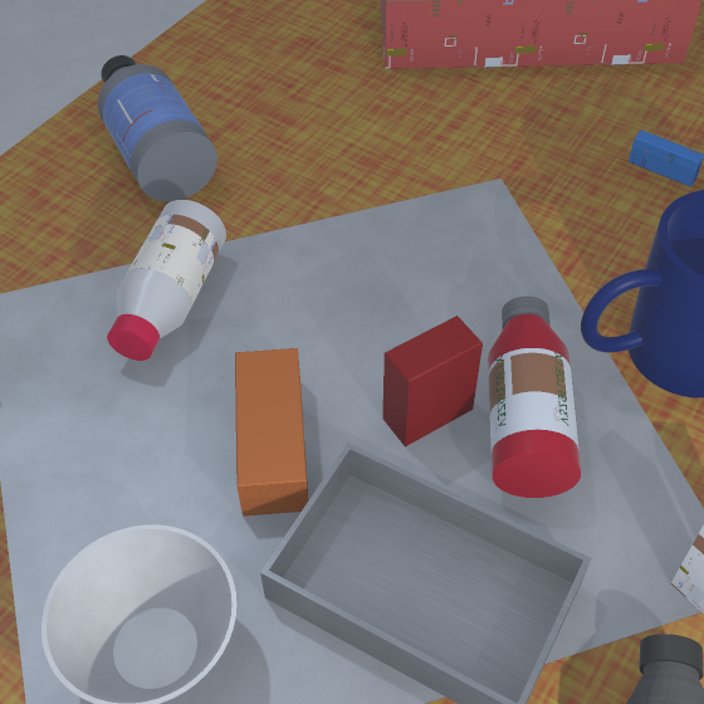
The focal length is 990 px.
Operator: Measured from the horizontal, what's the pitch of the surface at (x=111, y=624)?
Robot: Approx. 60°
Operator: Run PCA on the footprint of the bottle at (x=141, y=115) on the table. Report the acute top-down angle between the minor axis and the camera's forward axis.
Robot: Approx. 63°
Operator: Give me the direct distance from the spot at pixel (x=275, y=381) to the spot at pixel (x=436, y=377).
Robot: Approx. 10 centimeters
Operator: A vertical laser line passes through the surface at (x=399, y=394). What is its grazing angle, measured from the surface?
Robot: Approx. 0°
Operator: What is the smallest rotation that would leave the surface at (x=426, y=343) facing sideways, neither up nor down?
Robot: Approx. 90°
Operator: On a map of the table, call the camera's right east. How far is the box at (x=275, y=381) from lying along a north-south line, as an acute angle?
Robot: Approx. 4°
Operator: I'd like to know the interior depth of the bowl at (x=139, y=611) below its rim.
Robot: Approx. 5 centimeters
